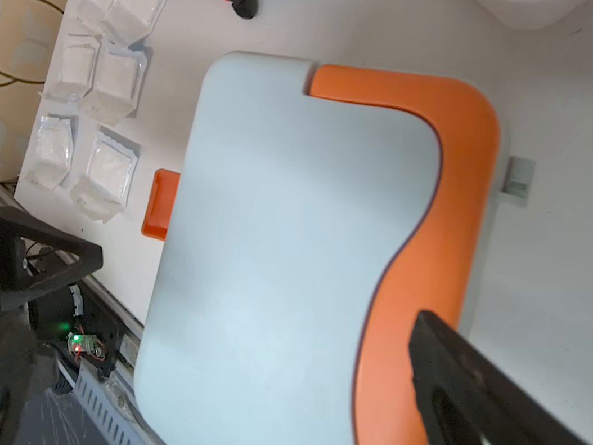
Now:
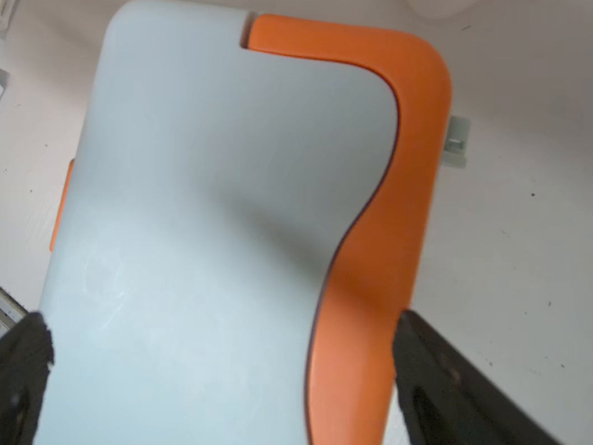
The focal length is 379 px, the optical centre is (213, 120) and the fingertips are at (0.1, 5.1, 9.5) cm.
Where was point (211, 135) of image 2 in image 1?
[291, 175]
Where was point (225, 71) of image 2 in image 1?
[293, 116]
